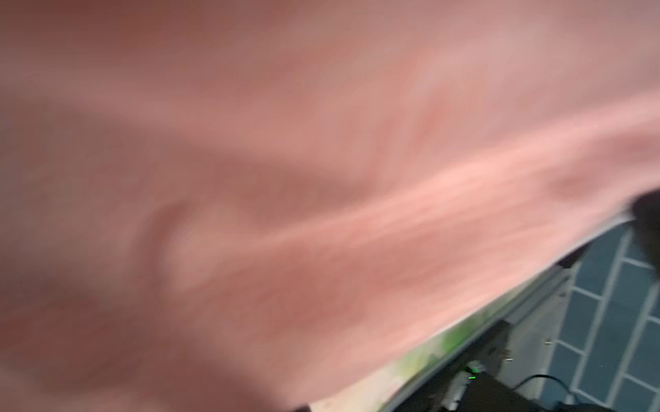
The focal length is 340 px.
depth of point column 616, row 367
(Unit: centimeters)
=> 54.4 cm
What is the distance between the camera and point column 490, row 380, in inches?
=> 13.0 in
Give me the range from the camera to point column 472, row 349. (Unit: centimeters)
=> 35.5 cm
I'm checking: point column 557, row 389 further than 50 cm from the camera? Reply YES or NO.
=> YES
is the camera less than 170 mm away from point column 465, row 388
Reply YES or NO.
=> NO
